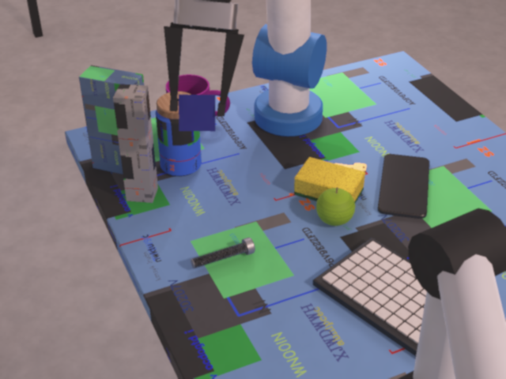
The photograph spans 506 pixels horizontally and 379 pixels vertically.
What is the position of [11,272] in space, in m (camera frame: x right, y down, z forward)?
(-0.716, 0.245, 2.384)

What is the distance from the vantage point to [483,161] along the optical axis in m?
1.381

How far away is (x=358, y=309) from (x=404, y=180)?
31.4cm

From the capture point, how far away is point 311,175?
1.292m

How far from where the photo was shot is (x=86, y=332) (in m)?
2.194

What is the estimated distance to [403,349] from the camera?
1053 millimetres

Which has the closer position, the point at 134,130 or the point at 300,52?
the point at 134,130

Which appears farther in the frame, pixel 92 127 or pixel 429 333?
pixel 92 127

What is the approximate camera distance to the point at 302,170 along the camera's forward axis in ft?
4.278

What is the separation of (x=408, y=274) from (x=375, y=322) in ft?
0.341

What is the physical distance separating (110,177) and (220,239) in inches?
9.78

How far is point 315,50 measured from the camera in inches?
53.65

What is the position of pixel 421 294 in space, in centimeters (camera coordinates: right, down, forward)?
(23.2, 14.5, 110.8)

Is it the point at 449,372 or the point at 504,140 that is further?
the point at 504,140

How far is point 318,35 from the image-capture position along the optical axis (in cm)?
137.1

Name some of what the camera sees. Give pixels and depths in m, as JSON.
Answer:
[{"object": "bolt", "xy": [224, 253], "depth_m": 1.177}, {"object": "sponge", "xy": [327, 178], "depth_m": 1.285}]

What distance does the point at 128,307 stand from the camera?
2268mm

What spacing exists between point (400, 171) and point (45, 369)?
119.6cm
